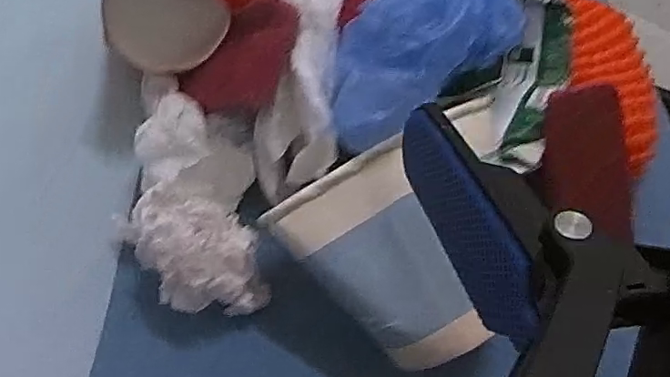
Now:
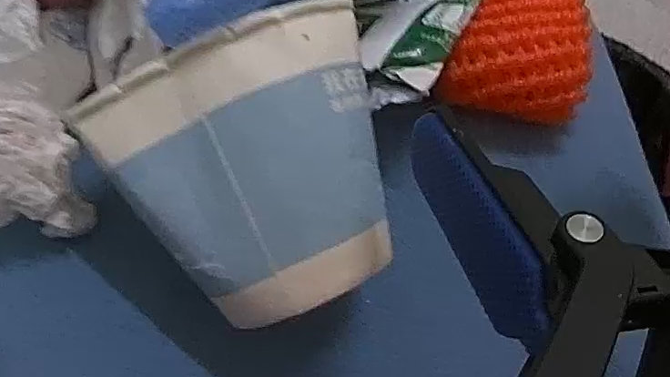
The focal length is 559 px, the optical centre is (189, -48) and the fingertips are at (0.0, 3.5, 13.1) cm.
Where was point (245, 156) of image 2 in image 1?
[422, 235]
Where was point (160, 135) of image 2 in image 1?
[352, 224]
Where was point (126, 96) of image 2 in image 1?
[322, 195]
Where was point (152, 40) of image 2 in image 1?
[327, 143]
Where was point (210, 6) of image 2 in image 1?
[392, 118]
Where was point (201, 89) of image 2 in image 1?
[384, 185]
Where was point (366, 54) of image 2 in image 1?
[486, 137]
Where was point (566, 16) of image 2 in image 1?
[636, 87]
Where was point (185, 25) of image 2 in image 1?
[372, 135]
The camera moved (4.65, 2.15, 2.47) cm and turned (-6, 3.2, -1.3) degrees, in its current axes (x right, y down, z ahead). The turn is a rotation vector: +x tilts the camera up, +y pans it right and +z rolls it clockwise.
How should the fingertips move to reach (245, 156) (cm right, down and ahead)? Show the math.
In image 1: (422, 235)
Lens distortion: too large to triangulate
Depth by eye ≈ 12.8 cm
Right of the camera ≈ 1.4 cm
Down from the camera ≈ 4.9 cm
From the fingertips = (right, down, depth) - fingertips = (1.4, 4.9, 12.8) - (0.0, 3.5, 13.1) = (1.4, 1.4, -0.3) cm
Is that point where the fingertips would close? maybe
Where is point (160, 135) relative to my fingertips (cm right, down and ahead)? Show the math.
In image 1: (352, 224)
Lens distortion: too large to triangulate
Depth by eye ≈ 13.6 cm
Right of the camera = (x - centre x) · depth / focal length = (160 - 189) · 13.6 / 559 = -0.7 cm
Down from the camera = (y - centre y) · depth / focal length = (135 - (-48)) · 13.6 / 559 = 4.5 cm
From the fingertips = (right, down, depth) - fingertips = (-0.7, 4.5, 13.6) - (0.0, 3.5, 13.1) = (-0.7, 1.0, 0.5) cm
Is that point where the fingertips would close? maybe
